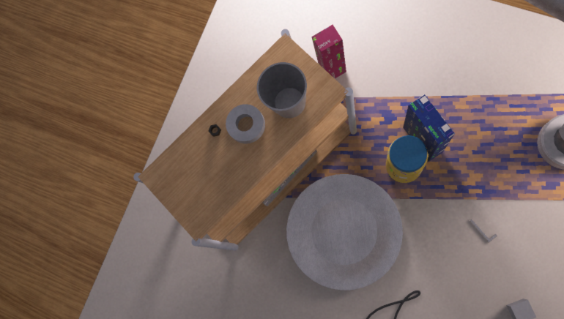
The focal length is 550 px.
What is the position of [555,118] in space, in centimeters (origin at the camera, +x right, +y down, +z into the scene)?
(57.8, -8.6, 116.8)

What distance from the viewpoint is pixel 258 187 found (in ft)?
3.661

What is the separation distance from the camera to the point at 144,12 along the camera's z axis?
2222mm

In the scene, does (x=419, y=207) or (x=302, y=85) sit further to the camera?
(x=419, y=207)

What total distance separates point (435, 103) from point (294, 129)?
0.426m

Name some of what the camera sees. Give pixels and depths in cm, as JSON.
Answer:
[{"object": "box", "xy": [428, 126], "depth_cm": 106.0}, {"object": "jar", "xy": [406, 159], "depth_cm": 109.7}]

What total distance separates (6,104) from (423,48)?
173.6cm

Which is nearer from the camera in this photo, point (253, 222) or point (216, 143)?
point (216, 143)

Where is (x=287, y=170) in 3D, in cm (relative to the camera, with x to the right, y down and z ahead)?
(1.1, 2.1, 111.3)

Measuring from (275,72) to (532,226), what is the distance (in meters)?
0.656

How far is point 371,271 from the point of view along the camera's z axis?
1.185 metres

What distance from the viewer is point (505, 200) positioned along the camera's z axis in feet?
3.895

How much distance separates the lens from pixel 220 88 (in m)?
1.337

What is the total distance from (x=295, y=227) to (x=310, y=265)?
8.9 cm

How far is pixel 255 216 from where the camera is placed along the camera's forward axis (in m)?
1.247

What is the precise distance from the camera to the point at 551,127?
116.6 cm

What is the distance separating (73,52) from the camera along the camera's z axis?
2.239 m

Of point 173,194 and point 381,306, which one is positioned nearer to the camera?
point 173,194
